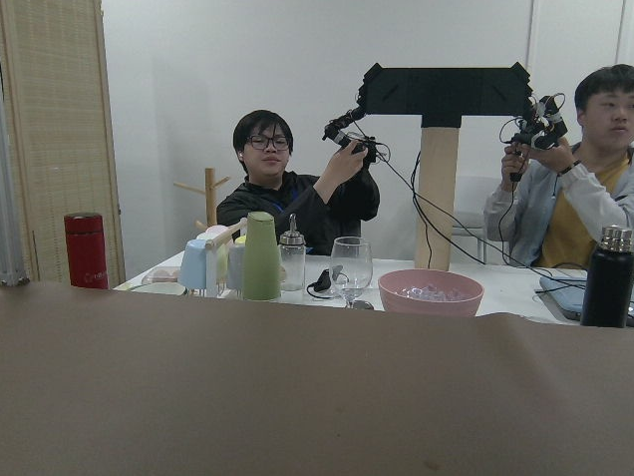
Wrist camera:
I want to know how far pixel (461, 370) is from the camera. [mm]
553 millimeters.
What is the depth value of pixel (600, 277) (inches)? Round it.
31 inches.
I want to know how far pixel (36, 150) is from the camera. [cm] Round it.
158 centimeters.
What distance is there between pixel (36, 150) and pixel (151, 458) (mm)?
1518 millimeters.
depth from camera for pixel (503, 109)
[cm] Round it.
119 centimeters.
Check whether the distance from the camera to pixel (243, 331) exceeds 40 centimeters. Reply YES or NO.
YES.
